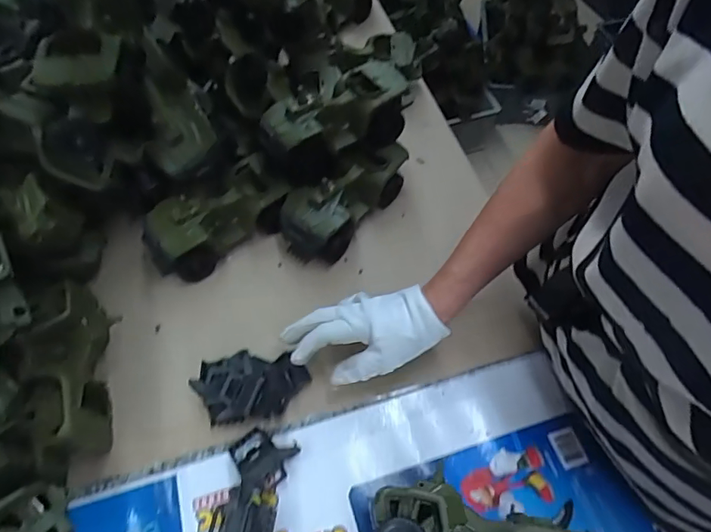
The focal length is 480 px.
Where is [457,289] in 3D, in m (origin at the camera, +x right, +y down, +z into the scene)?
(0.095, 0.022, 0.446)

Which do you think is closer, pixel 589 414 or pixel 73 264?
pixel 589 414

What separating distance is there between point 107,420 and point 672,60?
0.53 meters

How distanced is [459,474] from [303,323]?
21.2 centimetres

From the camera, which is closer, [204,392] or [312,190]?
[204,392]

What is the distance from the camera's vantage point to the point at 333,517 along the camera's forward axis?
442 mm

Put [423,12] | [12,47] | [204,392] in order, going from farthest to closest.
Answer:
[423,12] > [12,47] > [204,392]

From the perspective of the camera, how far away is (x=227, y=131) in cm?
58.1

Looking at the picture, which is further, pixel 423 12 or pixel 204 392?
pixel 423 12

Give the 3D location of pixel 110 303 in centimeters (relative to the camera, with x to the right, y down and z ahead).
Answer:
(-28.6, 4.4, 55.5)

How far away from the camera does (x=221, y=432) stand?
1.579 feet

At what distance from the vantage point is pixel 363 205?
599mm

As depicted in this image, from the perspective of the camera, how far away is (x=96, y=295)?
55.9cm

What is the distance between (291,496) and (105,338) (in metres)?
0.25

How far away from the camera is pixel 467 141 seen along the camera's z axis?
155.6cm

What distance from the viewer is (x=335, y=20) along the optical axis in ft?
2.59

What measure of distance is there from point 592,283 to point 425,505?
0.23 meters

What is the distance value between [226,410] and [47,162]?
12.01 inches

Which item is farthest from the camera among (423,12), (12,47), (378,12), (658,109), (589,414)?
(423,12)

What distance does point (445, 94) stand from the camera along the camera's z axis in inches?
54.55

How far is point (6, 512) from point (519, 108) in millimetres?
1601

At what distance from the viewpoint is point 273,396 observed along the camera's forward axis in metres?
0.48

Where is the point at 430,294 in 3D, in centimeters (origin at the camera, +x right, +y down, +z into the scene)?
(7.3, 2.8, 46.2)
